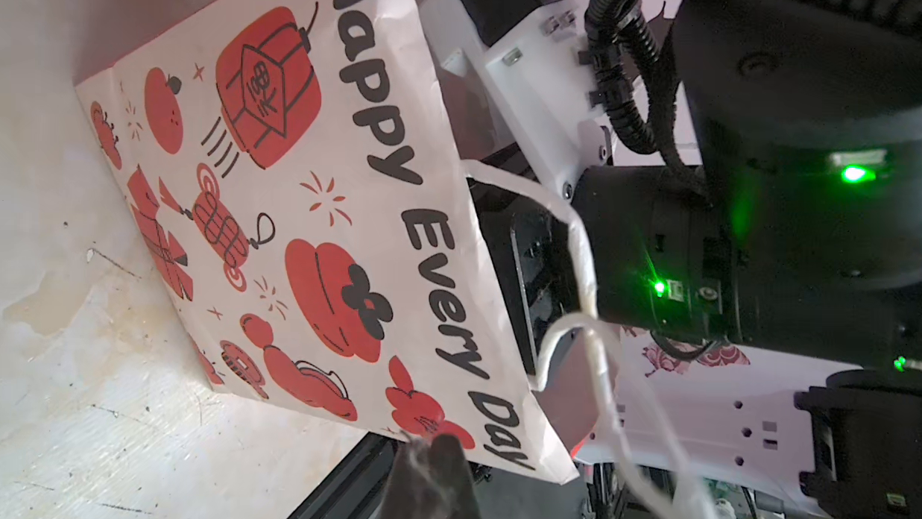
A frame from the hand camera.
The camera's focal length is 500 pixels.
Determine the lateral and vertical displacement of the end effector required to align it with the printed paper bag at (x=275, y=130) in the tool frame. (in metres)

Move the gripper 0.052 m to the left and 0.023 m up.

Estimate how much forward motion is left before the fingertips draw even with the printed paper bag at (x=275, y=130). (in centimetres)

11.0 cm.

